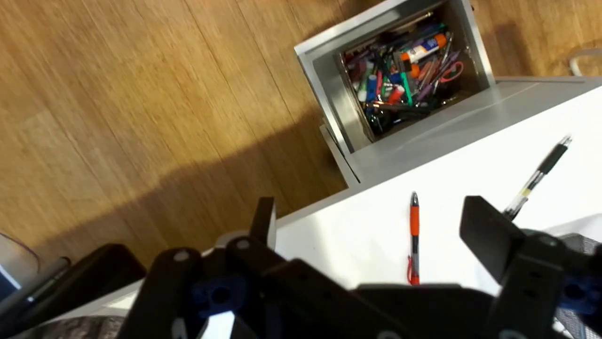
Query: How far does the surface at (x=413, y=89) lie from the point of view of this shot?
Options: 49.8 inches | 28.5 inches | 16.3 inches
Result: 28.5 inches
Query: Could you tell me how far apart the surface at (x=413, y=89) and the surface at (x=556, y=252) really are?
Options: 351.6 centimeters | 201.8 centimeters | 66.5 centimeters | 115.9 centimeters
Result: 66.5 centimeters
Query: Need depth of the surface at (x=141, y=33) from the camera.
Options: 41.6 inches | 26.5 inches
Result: 41.6 inches
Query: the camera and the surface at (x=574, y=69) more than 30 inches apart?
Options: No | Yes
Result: Yes
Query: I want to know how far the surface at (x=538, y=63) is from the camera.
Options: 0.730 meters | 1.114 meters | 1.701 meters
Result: 1.114 meters
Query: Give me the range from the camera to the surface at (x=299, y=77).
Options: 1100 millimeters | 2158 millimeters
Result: 1100 millimeters
